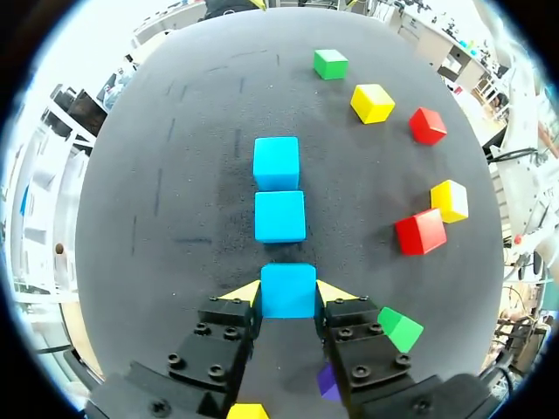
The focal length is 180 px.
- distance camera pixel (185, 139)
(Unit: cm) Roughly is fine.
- Approx. 16 cm.
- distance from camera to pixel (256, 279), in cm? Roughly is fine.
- Approx. 13 cm.
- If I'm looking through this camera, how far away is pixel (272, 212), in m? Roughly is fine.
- Approx. 0.11 m.
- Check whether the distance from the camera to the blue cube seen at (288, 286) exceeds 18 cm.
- No.
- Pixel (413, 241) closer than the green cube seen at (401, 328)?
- No.
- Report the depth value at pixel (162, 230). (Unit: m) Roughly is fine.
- Approx. 0.14 m.
